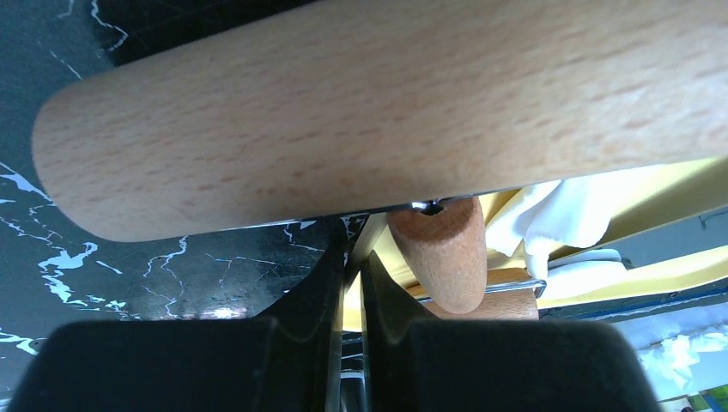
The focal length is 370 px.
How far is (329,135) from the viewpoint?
0.204ft

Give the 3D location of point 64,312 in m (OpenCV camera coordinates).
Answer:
(-0.119, 0.042, 0.149)

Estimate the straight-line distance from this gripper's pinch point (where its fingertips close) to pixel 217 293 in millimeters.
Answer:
63

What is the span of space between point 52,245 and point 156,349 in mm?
108

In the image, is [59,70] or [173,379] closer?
[173,379]

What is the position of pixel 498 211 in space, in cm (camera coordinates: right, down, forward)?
(5.4, 0.1, 14.3)

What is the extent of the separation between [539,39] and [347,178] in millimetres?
36

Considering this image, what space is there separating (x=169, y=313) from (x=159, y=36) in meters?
0.140

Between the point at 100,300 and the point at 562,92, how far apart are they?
17.0 centimetres

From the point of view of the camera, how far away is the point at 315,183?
0.068 metres

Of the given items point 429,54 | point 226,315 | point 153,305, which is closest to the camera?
point 429,54

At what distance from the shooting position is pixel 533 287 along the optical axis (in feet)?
0.529

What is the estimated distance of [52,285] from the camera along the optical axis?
13.0 cm

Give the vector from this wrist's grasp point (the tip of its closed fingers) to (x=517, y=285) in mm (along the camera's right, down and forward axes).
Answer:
(72, 15, 11)

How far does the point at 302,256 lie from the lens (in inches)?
5.83

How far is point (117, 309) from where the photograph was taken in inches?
6.14

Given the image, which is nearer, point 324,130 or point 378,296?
point 324,130

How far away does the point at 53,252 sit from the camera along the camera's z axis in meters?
0.114

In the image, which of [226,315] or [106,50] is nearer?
[106,50]

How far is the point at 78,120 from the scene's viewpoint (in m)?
0.068

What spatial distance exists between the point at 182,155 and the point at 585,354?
6.6 centimetres

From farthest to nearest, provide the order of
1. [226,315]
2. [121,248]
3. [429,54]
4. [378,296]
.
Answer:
[226,315]
[121,248]
[378,296]
[429,54]

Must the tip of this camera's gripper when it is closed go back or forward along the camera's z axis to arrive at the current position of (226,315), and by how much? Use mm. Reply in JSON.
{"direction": "forward", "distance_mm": 35}

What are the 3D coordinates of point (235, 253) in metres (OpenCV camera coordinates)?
(-0.045, 0.016, 0.136)

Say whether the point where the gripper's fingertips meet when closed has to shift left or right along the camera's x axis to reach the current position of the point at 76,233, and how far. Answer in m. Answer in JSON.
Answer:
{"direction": "left", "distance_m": 0.081}

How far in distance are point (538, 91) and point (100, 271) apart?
0.144m

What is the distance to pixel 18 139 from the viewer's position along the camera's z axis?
0.078 meters
